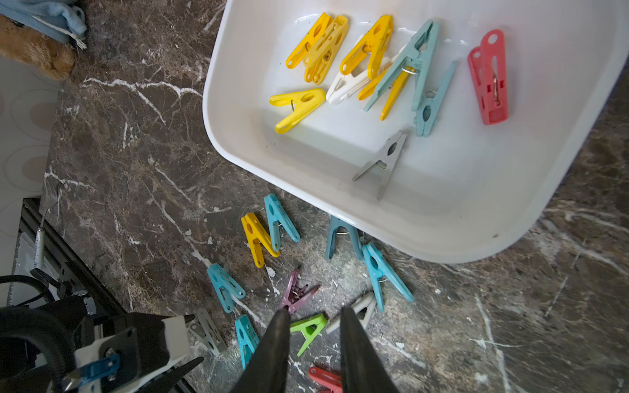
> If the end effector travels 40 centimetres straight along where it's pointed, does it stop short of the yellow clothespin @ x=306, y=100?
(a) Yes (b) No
b
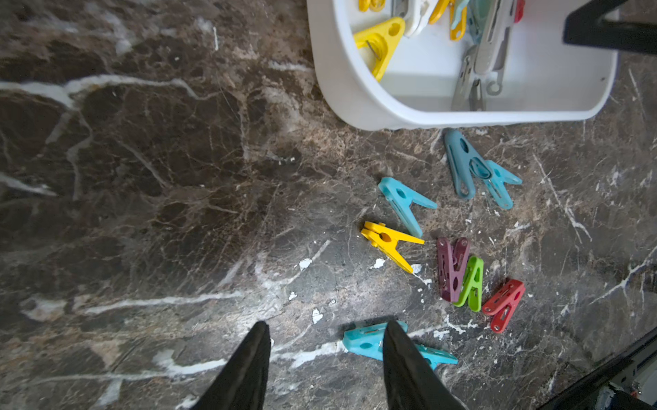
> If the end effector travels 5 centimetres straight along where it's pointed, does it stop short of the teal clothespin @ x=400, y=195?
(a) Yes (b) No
a
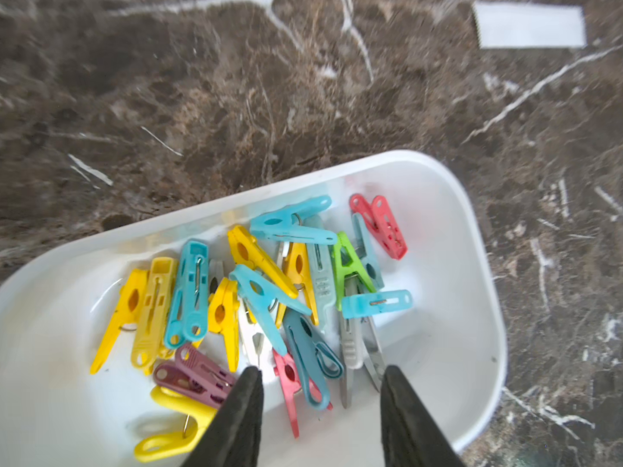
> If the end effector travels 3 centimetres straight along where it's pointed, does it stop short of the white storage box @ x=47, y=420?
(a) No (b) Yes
a
